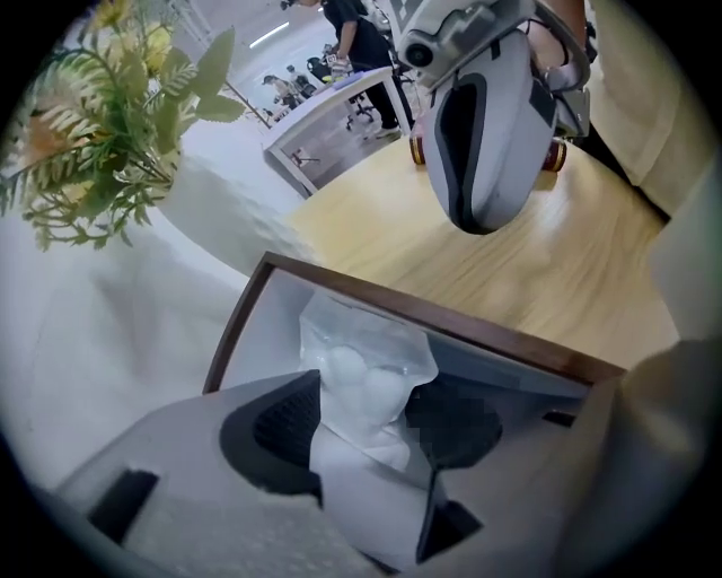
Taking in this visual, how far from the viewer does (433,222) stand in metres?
0.18

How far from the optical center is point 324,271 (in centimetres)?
8.3

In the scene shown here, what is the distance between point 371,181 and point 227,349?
0.971ft

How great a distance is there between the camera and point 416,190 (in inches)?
8.21

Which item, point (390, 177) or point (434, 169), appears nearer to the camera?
point (434, 169)

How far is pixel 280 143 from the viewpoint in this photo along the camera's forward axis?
2.630 feet

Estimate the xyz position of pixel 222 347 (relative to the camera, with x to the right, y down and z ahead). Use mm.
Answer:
(-99, 42, 99)

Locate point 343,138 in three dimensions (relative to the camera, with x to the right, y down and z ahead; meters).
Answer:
(-0.210, -1.901, 1.727)

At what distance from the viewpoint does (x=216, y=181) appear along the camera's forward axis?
0.08m

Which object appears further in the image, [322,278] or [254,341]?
[254,341]

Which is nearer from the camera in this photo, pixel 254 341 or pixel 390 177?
pixel 254 341

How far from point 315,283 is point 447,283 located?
0.393 feet

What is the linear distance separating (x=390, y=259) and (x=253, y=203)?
0.14 meters

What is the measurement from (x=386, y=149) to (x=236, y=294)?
1.213ft

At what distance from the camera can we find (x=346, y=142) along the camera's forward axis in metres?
1.74

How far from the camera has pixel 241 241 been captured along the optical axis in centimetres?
11.4

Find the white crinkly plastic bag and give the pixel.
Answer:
(363,360)

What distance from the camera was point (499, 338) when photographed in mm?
43
